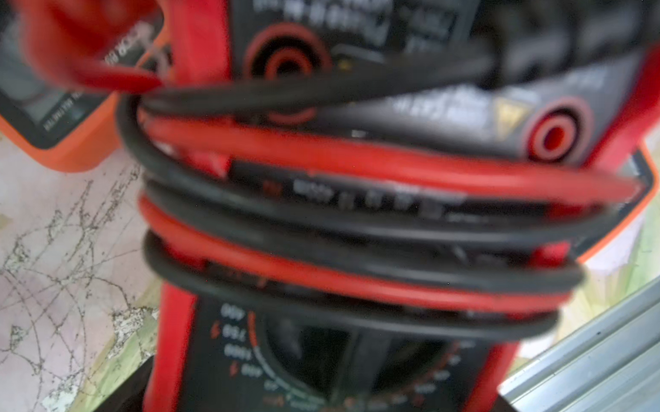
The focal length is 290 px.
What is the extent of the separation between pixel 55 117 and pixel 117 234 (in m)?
0.066

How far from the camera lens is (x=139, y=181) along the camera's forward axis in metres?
0.145

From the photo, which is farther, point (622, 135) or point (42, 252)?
point (42, 252)

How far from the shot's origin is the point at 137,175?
0.473ft

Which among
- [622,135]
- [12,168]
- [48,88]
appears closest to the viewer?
[622,135]

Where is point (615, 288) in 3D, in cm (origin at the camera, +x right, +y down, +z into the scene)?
(21.8, 6.0, 25.0)

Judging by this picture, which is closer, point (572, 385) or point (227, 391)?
point (227, 391)

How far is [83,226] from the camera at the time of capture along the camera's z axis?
0.138m

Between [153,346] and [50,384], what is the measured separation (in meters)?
0.055

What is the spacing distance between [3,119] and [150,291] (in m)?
0.097

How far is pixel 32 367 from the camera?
136mm

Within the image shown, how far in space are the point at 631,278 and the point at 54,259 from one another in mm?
396

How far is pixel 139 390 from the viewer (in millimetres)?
61

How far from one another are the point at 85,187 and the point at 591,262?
34.2cm

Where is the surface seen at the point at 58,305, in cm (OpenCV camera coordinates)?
(-14.5, 5.0, 13.8)

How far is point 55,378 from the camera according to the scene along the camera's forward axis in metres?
0.140

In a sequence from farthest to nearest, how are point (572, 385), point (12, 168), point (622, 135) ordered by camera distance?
point (572, 385)
point (12, 168)
point (622, 135)

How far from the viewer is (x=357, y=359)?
0.187 feet

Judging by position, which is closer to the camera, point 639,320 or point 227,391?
point 227,391

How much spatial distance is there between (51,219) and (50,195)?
0.44 inches

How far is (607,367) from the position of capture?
25.3 cm

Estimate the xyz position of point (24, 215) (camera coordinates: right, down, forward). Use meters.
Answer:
(-0.157, 0.004, 0.130)

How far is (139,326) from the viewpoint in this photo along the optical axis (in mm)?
150
